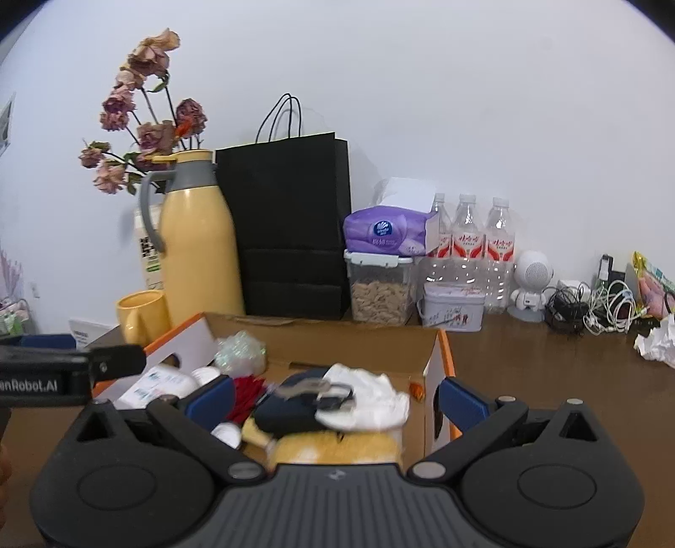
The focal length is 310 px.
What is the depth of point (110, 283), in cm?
84.0
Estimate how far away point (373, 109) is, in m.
0.52
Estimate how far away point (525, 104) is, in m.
0.44
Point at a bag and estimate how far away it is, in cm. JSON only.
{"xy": [287, 189], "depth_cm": 51.2}
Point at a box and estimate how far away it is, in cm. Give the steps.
Position in the image: (383, 282)
Edges: (350, 286), (415, 291)
Apparent span = sqrt((415 - 350)**2 + (291 - 286)**2) = 65 px
Real span ~ 11.0 cm
Distance from the camera = focal length * real span / apparent span = 310 * 11.0 / 65 = 52.5 cm
